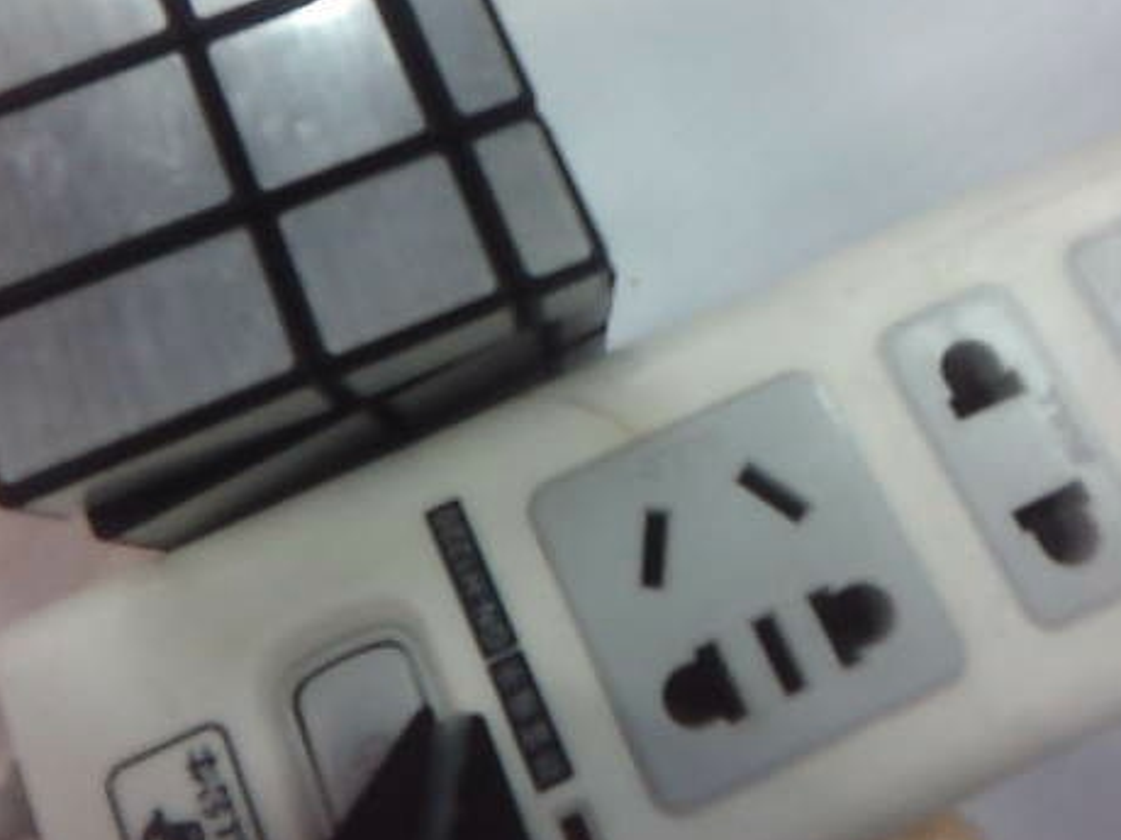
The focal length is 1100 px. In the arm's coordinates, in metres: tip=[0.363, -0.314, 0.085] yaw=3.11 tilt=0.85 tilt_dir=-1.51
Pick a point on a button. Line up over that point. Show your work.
Button: at (359, 700)
Where the gripper would land: (474, 726)
Error right in the image ≈ -0.012 m
Error up in the image ≈ 0.002 m
Image right, in the arm's axes = (cos(yaw), sin(yaw)) = (cos(3.11), sin(3.11)) = (-1.000, 0.032)
Image up, in the arm's axes = (-sin(yaw), cos(yaw)) = (-0.032, -1.000)
Move = error right × image right + error up × image up = -0.012 × (-1.000, 0.032) + 0.002 × (-0.032, -1.000) = (0.012, -0.002) m
Goal = tip + move = (0.363, -0.314) + (0.012, -0.002) = (0.375, -0.316) m
Length of the move = √(0.012² + (-0.002)²) = 0.012 m
Lined up before the move (within 0.02 m)? 0.012 < 0.02, so yes
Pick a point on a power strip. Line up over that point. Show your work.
Power strip: at (832, 553)
Where the gripper would land: (474, 726)
Error right in the image ≈ 0.035 m
Error up in the image ≈ 0.017 m
Image right, in the arm's axes = (cos(yaw), sin(yaw)) = (cos(3.11), sin(3.11)) = (-1.000, 0.032)
Image up, in the arm's axes = (-sin(yaw), cos(yaw)) = (-0.032, -1.000)
Move = error right × image right + error up × image up = 0.035 × (-1.000, 0.032) + 0.017 × (-0.032, -1.000) = (-0.036, -0.016) m
Goal = tip + move = (0.363, -0.314) + (-0.036, -0.016) = (0.327, -0.330) m
Length of the move = √((-0.036)² + (-0.016)²) = 0.039 m
Lined up before the move (within 0.02 m)? 0.039 ≥ 0.02, so no
